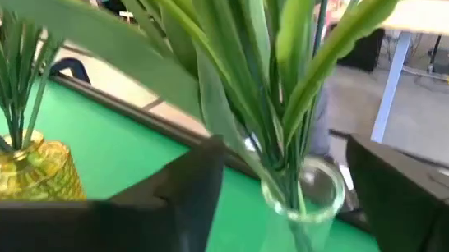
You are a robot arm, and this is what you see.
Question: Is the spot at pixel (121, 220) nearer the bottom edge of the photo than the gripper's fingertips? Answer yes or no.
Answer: Yes.

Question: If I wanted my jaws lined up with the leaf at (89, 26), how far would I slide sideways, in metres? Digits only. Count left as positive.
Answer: +0.068

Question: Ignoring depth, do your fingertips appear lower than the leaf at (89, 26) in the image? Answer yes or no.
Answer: Yes.

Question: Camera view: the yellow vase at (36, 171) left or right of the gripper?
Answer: left

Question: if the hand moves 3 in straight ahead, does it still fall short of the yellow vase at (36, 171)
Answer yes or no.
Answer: Yes.

